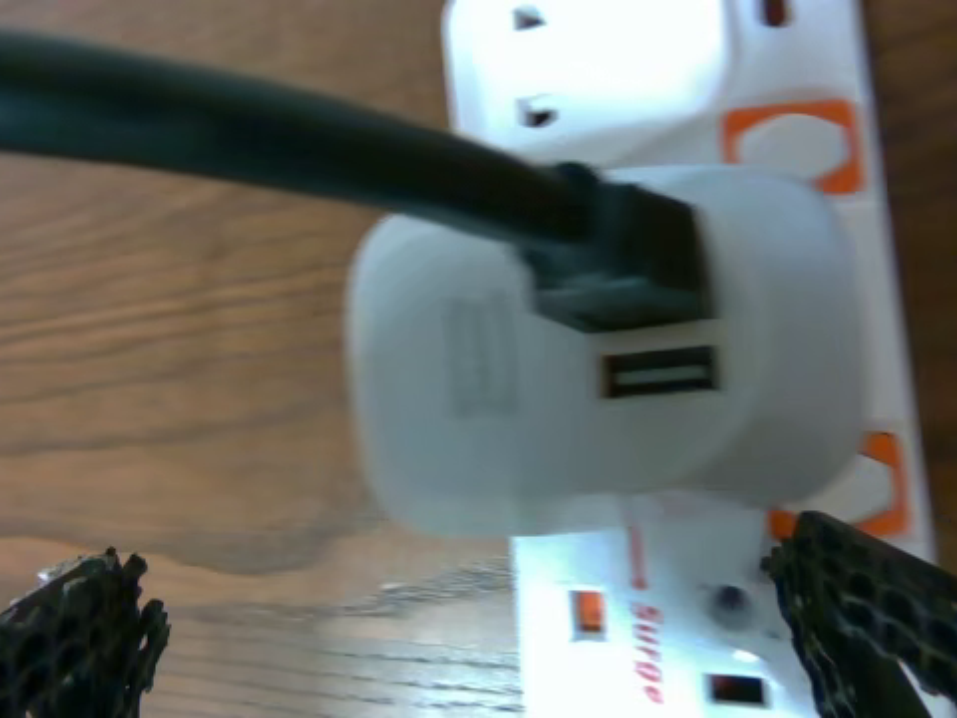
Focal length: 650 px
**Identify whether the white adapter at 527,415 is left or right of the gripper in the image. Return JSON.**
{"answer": "right"}

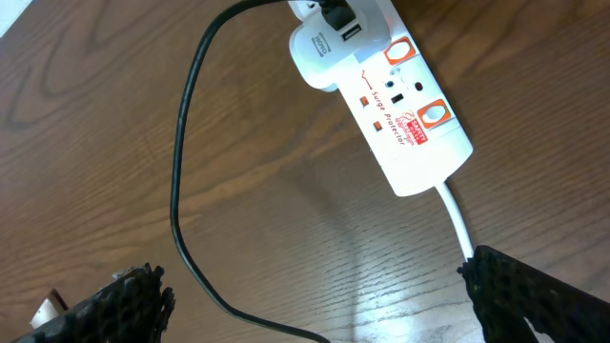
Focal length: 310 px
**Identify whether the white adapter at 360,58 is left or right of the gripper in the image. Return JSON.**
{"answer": "right"}

